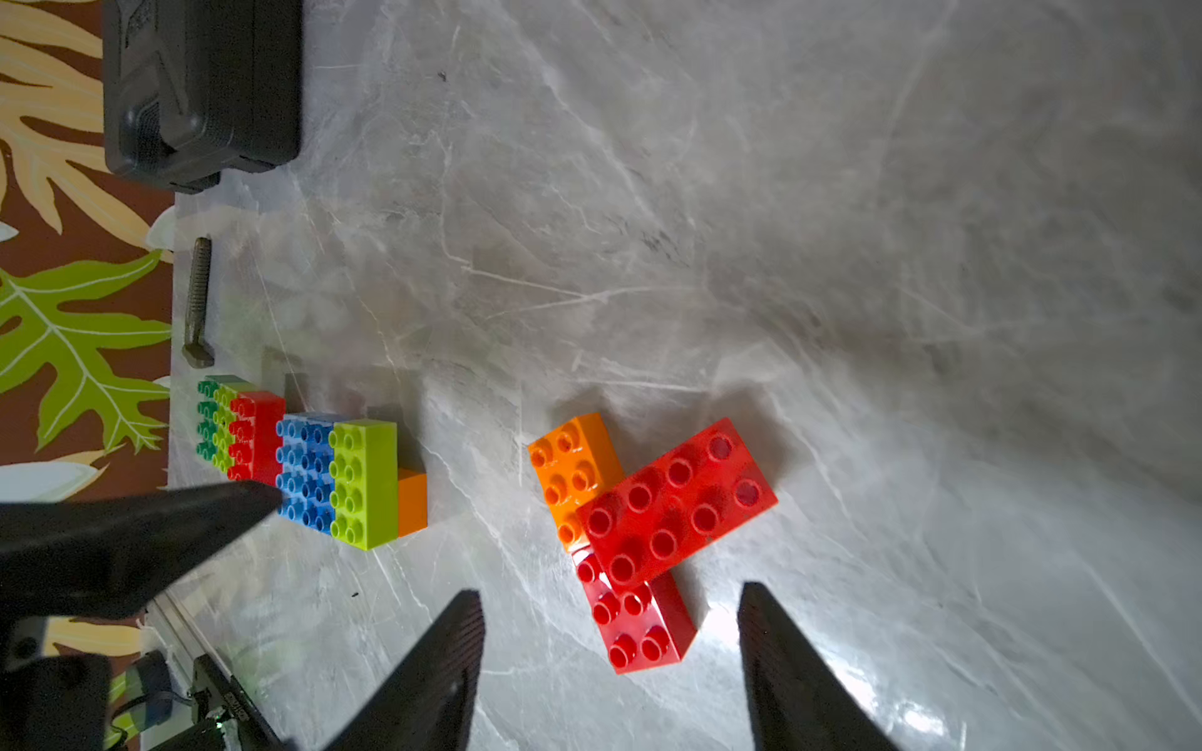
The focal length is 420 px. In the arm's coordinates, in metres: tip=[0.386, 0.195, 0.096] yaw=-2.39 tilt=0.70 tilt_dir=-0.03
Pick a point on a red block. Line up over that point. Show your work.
Red block: pixel (698, 491)
Spot straight below the gripper: (688, 532)
Gap right in the image ≈ 0.002 m
Gap up in the image ≈ 0.012 m
Image right, in the arm's axes = (cos(yaw), sin(yaw)) = (cos(-2.39), sin(-2.39)) = (-0.731, -0.683)
Image up, in the arm's axes = (-sin(yaw), cos(yaw)) = (0.683, -0.731)
Move = gap right × image right + gap up × image up = 0.002 × (-0.731, -0.683) + 0.012 × (0.683, -0.731) = (0.007, -0.010) m
Target = tip + move = (0.386, 0.195) + (0.007, -0.010) = (0.393, 0.185) m
Distance to move = √(0.007² + (-0.010)²) = 0.012 m
Lined up before moving (within 0.02 m)? 0.012 < 0.02, so yes
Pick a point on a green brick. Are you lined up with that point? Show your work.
Green brick: pixel (360, 439)
Spot straight below the gripper: (688, 532)
Gap right in the image ≈ -0.182 m
Gap up in the image ≈ 0.017 m
Image right, in the arm's axes = (cos(yaw), sin(yaw)) = (cos(-2.39), sin(-2.39)) = (-0.731, -0.683)
Image up, in the arm's axes = (-sin(yaw), cos(yaw)) = (0.683, -0.731)
Move = gap right × image right + gap up × image up = -0.182 × (-0.731, -0.683) + 0.017 × (0.683, -0.731) = (0.145, 0.112) m
Target = tip + move = (0.386, 0.195) + (0.145, 0.112) = (0.531, 0.307) m
Distance to move = √(0.145² + 0.112²) = 0.183 m
Lined up (within 0.02 m)? 0.183 ≥ 0.02, so no
